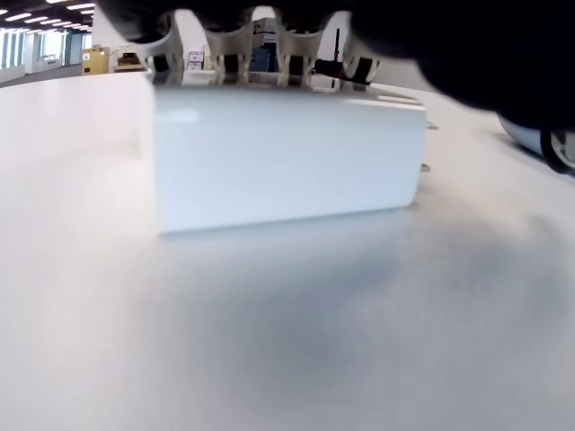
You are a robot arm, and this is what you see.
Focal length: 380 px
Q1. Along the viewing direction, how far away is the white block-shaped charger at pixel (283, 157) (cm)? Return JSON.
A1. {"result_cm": 7.0}

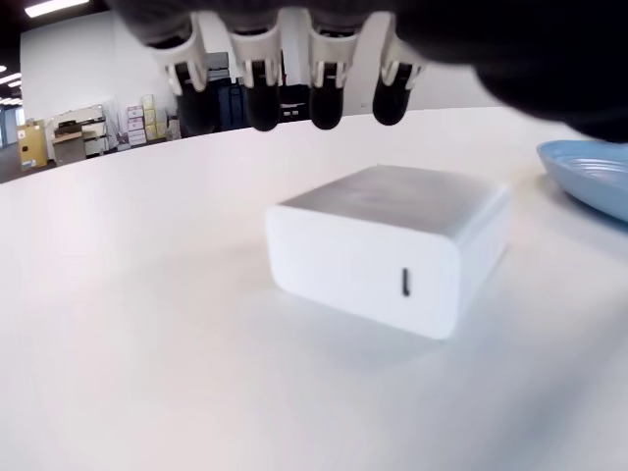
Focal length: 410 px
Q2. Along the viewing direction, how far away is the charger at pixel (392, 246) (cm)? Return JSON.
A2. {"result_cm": 9.6}

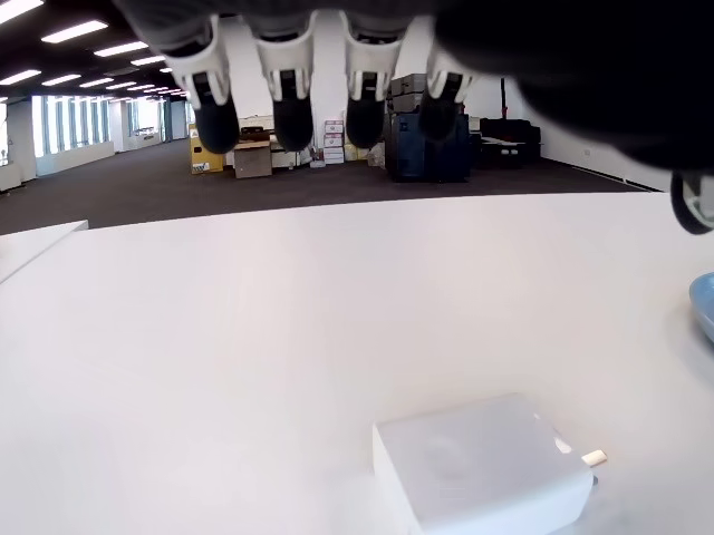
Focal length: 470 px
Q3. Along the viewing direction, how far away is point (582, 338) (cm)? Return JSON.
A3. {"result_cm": 26.0}

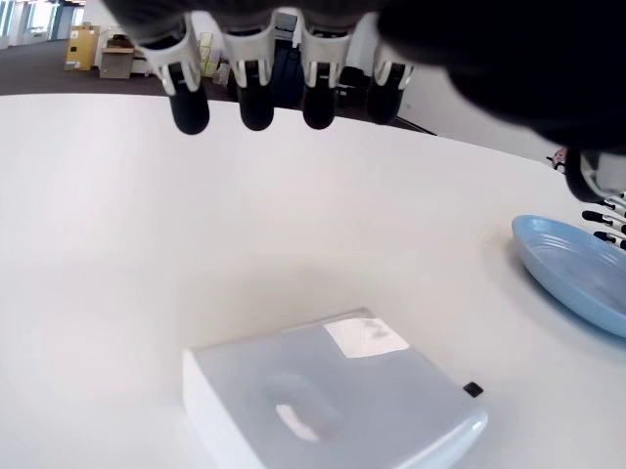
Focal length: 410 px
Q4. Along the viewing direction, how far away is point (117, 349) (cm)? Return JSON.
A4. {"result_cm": 12.3}

